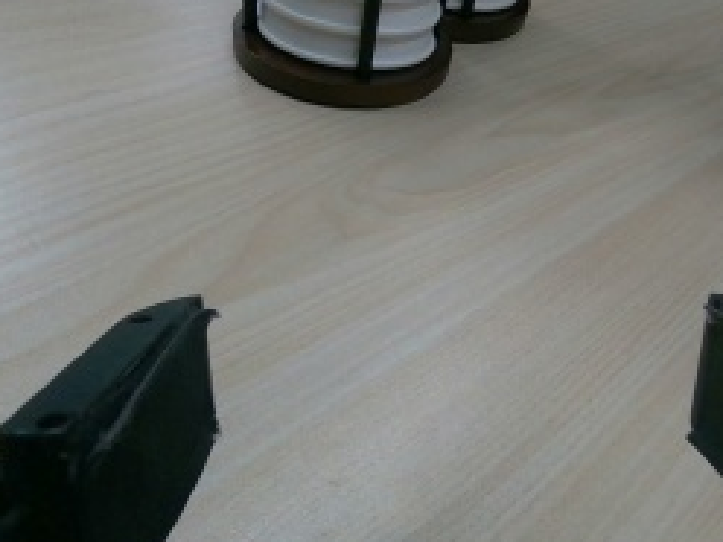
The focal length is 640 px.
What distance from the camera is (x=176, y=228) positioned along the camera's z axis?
214 millimetres

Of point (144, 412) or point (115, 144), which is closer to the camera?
point (144, 412)

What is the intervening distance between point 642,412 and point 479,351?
0.05 metres

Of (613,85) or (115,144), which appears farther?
(613,85)

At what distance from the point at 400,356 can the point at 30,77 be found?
0.657 ft

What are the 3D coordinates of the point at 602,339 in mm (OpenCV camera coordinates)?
(77, 22, 198)

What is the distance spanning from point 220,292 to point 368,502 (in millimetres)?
79

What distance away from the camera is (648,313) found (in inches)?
8.22

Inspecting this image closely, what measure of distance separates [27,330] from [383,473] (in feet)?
0.34

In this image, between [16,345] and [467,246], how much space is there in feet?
0.46

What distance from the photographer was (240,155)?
247 mm

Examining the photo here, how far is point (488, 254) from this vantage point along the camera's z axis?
221 mm

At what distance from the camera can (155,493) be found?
7.8 cm

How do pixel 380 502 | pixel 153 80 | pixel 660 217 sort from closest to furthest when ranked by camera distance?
pixel 380 502 → pixel 660 217 → pixel 153 80

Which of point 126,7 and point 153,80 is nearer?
point 153,80

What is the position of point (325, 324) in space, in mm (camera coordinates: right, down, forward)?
(-10, 16, 190)

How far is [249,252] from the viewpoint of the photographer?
21.0cm

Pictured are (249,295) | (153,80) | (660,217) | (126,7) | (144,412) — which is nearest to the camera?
(144,412)

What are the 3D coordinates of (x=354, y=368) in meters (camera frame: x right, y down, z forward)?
(-0.002, 0.028, 0.180)

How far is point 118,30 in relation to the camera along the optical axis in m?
0.31

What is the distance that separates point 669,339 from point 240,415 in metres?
0.14

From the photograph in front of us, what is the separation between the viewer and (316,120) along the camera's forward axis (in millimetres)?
272

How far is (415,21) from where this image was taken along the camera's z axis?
0.27 meters
